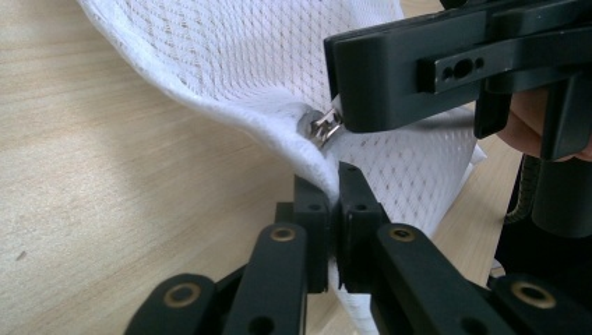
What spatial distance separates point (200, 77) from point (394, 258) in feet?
0.355

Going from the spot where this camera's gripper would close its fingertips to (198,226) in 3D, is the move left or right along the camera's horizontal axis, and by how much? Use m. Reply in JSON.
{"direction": "left", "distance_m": 0.045}

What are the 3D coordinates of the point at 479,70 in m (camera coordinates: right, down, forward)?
(0.047, -0.025, 0.078)

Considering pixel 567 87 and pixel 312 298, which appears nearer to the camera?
pixel 567 87

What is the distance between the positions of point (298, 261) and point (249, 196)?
7.0 centimetres

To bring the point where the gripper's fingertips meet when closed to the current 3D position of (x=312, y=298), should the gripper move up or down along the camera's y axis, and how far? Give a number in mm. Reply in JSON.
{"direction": "down", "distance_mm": 48}

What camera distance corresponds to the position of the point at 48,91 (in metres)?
0.095

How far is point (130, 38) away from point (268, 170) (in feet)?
0.240

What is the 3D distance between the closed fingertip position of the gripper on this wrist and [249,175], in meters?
0.035

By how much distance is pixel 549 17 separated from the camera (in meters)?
0.073

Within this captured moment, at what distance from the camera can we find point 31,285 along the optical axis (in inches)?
3.08

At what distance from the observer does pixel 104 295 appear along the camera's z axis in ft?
0.284

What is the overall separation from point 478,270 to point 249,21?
0.787ft

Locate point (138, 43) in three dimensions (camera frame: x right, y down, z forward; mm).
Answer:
(-51, -40, 98)

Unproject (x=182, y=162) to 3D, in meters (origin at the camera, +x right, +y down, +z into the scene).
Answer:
(-0.043, -0.002, 0.115)

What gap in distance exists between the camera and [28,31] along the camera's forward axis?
0.321ft

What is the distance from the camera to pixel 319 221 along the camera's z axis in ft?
0.253

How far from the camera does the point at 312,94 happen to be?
17.0cm

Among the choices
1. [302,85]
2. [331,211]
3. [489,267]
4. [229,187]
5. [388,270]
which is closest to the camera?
[388,270]

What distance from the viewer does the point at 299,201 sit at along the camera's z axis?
8.3 centimetres

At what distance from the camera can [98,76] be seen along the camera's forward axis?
107 mm

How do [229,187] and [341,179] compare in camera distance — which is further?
[229,187]

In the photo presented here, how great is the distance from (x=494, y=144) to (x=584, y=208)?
11.08 inches

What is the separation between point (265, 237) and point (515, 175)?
42.7 centimetres

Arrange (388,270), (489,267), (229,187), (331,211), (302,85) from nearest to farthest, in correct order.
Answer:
1. (388,270)
2. (331,211)
3. (229,187)
4. (302,85)
5. (489,267)

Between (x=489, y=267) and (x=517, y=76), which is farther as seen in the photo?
(x=489, y=267)

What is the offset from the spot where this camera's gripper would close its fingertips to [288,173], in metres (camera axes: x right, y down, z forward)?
(-0.013, -0.005, 0.029)
